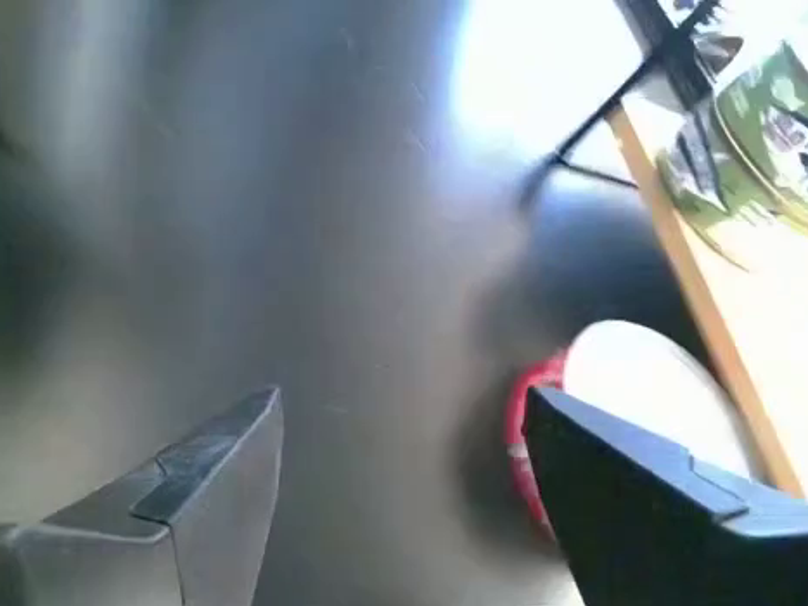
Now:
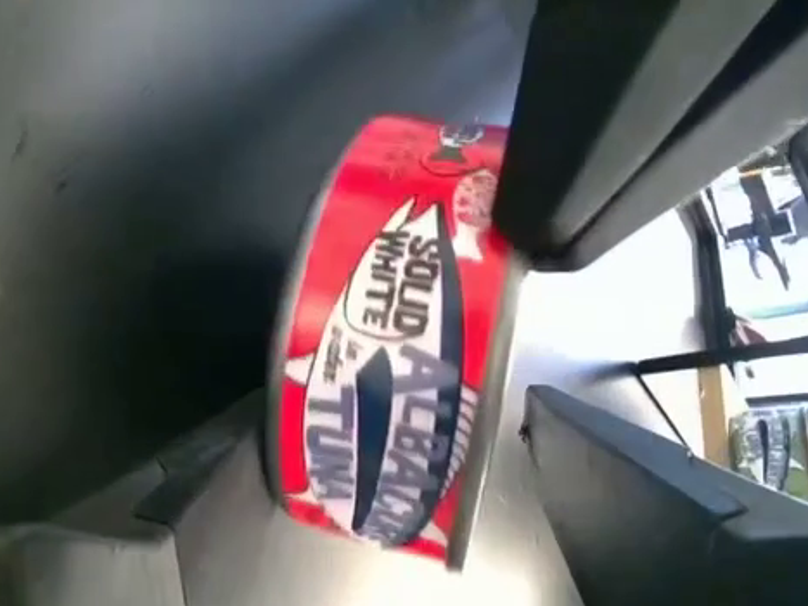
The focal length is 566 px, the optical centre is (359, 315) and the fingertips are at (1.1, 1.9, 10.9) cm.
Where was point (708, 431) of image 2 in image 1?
[636, 170]
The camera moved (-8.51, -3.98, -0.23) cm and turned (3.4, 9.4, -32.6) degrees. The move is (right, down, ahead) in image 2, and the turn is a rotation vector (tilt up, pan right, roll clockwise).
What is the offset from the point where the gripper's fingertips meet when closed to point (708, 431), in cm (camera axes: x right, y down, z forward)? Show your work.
Match in image 1: (636, 170)
Lens distortion: small
Corrected for the turn = (636, 170) rotated by (-3.4, -9.4, 32.6) degrees = (554, 346)
Disparity in x = 554 − 708 = -154 px
Pixels from centre = 554 − 359 = 195 px
Depth = (focal length × move right − pixels from centre × move ahead) / disparity = (566 × (-8.51) − 195 × (-0.23)) / (-154) = (-4816.66 − (-44.85)) / (-154) = -4771.81 / (-154) = 31.0 cm
Right of the camera ≈ 19.4 cm
Down from the camera ≈ 6.5 cm
From the fingertips = (right, down, depth) − fingertips = (19.4, 6.5, 31.0) − (1.1, 1.9, 10.9) = (18.3, 4.6, 20.1) cm
Between the fingers? no
